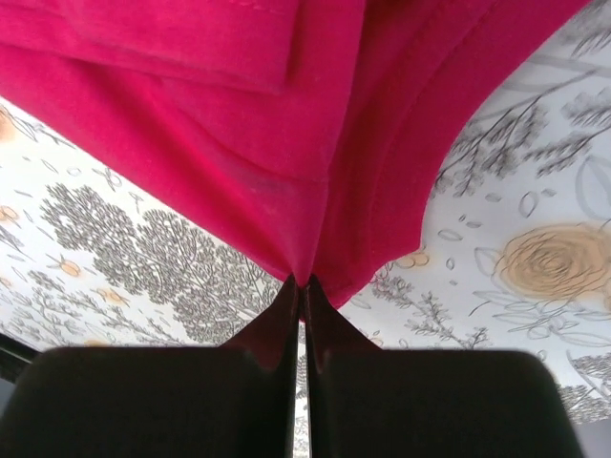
From the look of it, point x=357, y=107 is 4.5 inches from the camera.
The image puts the pink tee seen at x=239, y=143 at a depth of 4.8 inches.
The camera sees point x=1, y=371 at a depth of 14.0 inches.
